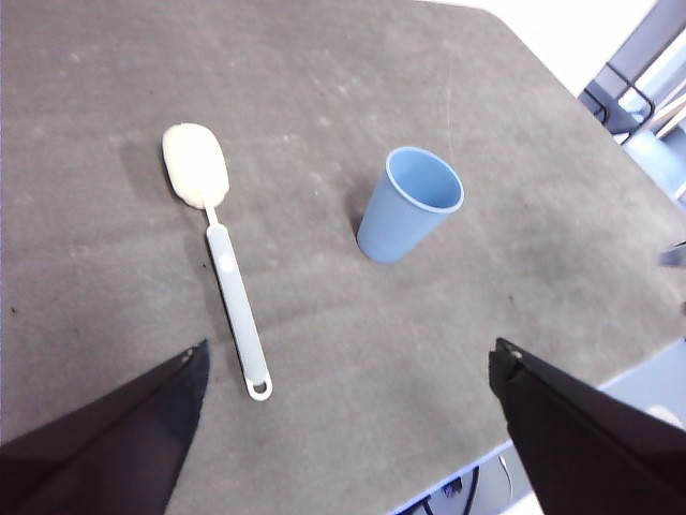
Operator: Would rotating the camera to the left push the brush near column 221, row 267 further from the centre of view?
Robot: no
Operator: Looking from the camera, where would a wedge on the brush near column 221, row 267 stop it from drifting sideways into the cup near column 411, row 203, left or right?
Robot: right
